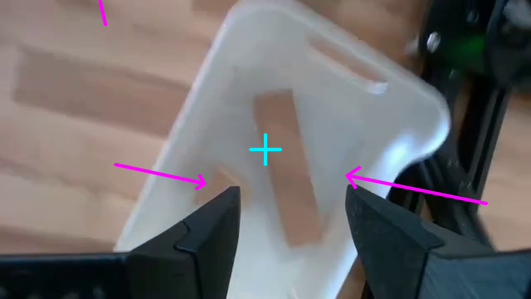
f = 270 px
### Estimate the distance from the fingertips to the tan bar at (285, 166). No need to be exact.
0.11 m

